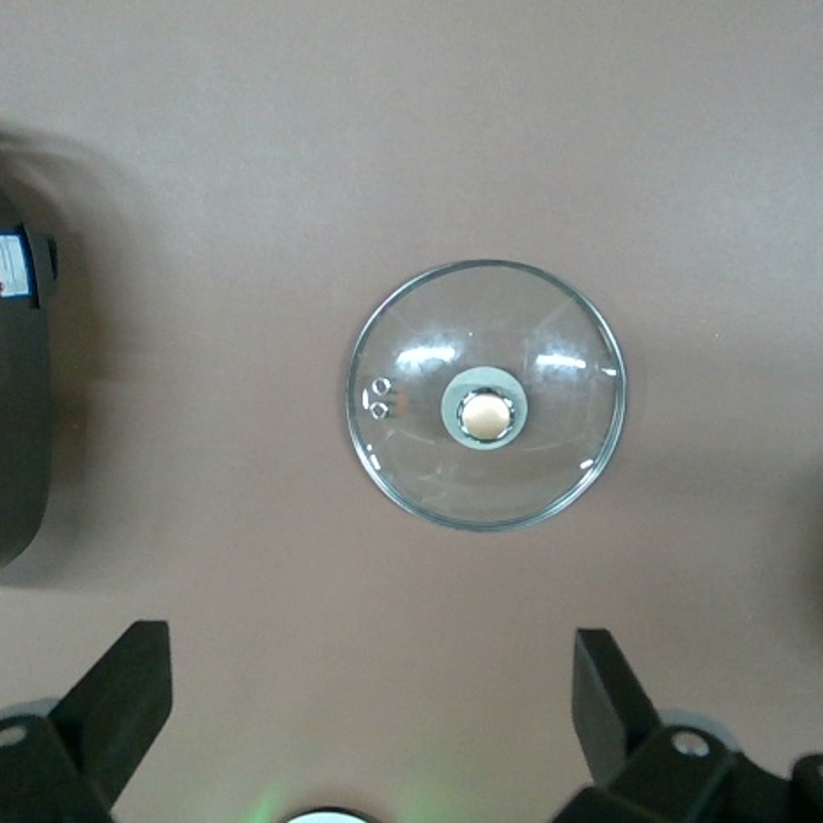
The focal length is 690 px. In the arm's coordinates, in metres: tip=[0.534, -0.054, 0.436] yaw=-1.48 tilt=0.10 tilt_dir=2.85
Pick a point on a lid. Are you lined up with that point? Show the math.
Lid: pixel (487, 379)
Where the gripper would land: (423, 385)
Gap right in the picture ≈ 0.053 m
Gap up in the picture ≈ 0.011 m
Picture right, in the arm's axes = (cos(yaw), sin(yaw)) = (cos(-1.48), sin(-1.48)) = (0.091, -0.996)
Picture up, in the arm's axes = (-sin(yaw), cos(yaw)) = (0.996, 0.091)
Move = gap right * picture right + gap up * picture up = 0.053 * (0.091, -0.996) + 0.011 * (0.996, 0.091) = (0.016, -0.052) m
Target = tip + move = (0.534, -0.054) + (0.016, -0.052) = (0.550, -0.106) m
Distance to move = sqrt(0.016^2 + (-0.052)^2) = 0.054 m
Lined up (within 0.02 m)? 0.054 >= 0.02, so no
